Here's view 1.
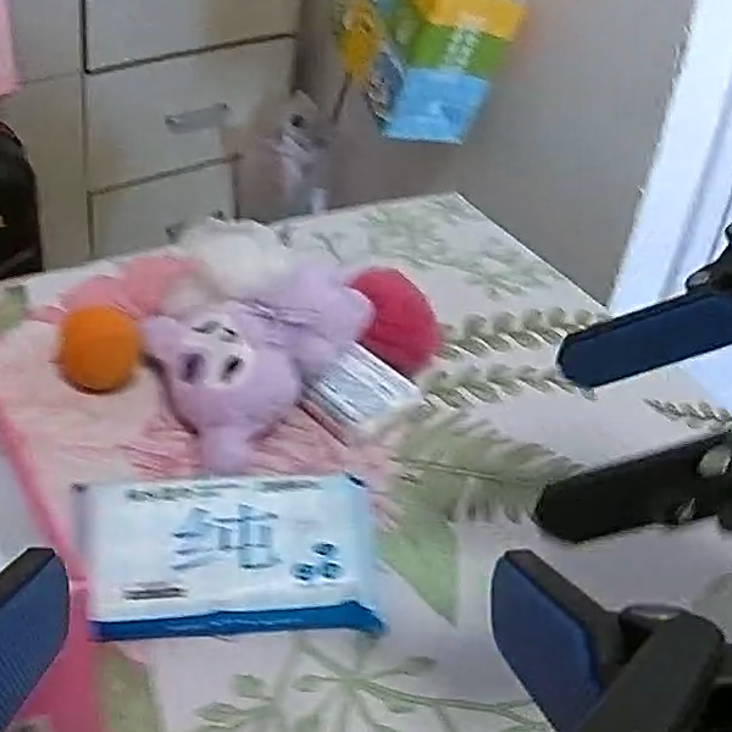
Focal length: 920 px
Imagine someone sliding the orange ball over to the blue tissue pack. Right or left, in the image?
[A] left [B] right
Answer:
B
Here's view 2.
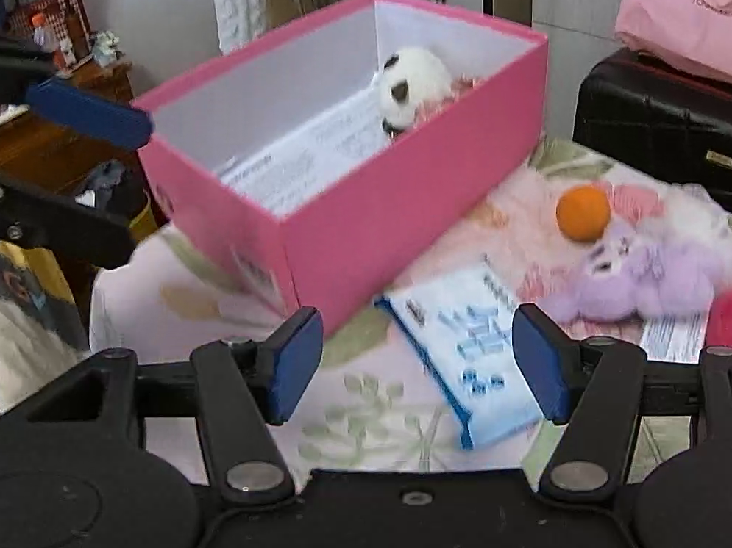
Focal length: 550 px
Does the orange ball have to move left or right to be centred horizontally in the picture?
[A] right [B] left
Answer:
B
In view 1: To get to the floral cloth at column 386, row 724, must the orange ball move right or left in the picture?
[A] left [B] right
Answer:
B
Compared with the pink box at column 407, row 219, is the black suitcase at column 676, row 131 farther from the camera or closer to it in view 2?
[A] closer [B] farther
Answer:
B
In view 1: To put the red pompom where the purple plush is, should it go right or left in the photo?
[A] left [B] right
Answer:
A
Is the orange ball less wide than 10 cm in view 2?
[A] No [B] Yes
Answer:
B
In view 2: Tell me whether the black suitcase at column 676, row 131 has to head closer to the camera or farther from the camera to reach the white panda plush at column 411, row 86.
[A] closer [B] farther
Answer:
A
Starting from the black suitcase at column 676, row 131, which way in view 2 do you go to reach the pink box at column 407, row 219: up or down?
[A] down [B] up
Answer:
A
